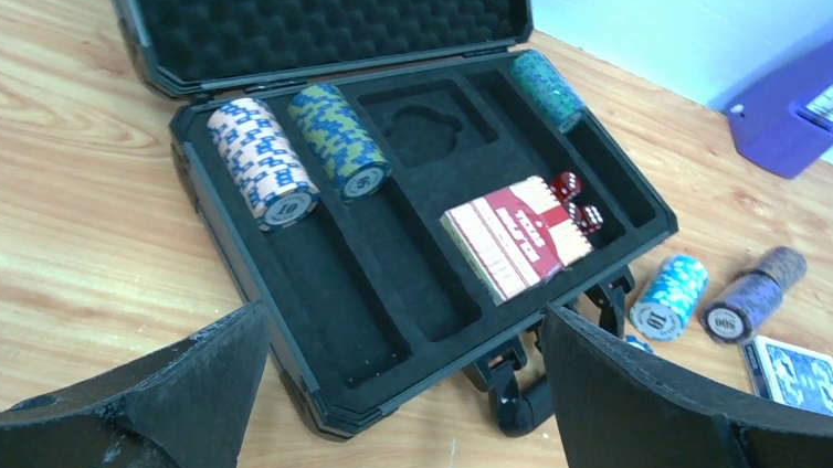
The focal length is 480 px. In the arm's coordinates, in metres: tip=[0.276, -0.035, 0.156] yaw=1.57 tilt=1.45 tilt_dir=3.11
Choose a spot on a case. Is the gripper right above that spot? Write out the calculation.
Case: at (388, 320)
Where the gripper would land: (337, 396)
Offset right in the picture ~ 0.025 m
Offset up in the picture ~ 0.044 m
Picture right, in the arm's axes = (cos(yaw), sin(yaw)) = (cos(1.57), sin(1.57)) = (0.001, 1.000)
Picture up, in the arm's axes = (-sin(yaw), cos(yaw)) = (-1.000, 0.001)
Move = offset right * picture right + offset up * picture up = 0.025 * (0.001, 1.000) + 0.044 * (-1.000, 0.001) = (-0.044, 0.025) m
Target = tip + move = (0.276, -0.035) + (-0.044, 0.025) = (0.232, -0.010) m
Distance to move = sqrt((-0.044)**2 + 0.025**2) = 0.051 m
Lined up (within 0.02 m)? 0.051 >= 0.02, so no
